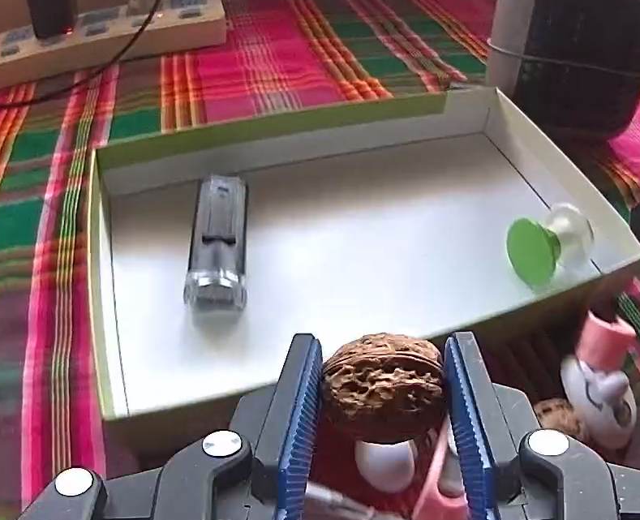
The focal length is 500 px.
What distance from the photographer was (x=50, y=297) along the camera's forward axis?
0.711 ft

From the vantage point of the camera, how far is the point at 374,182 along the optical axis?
27.3 centimetres

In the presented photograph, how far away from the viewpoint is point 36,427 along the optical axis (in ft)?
0.573

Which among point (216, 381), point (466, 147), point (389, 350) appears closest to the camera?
point (389, 350)

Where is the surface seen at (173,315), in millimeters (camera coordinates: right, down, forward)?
(-64, 25, 212)

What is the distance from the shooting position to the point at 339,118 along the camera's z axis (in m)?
0.268

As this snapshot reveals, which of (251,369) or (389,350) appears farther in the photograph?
(251,369)

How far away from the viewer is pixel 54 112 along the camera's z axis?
0.324 m

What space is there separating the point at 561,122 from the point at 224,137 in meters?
0.216

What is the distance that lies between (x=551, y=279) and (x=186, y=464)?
210 mm

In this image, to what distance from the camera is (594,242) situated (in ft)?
0.773

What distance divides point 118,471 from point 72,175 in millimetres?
182

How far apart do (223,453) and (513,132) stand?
26.5 centimetres

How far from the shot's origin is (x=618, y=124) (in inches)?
11.45

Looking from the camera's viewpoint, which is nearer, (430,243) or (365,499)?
(365,499)

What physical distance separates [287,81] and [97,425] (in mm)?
269

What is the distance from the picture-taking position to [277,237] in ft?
0.801

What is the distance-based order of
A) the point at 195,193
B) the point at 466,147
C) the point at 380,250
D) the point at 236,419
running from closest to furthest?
1. the point at 236,419
2. the point at 380,250
3. the point at 195,193
4. the point at 466,147

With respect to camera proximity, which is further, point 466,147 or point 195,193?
point 466,147

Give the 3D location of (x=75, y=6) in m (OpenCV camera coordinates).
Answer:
(-0.227, -0.217, 0.366)

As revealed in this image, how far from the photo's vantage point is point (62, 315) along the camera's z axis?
0.212 metres

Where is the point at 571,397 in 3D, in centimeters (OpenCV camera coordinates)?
(9.5, 5.5, 17.0)

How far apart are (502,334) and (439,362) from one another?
97mm
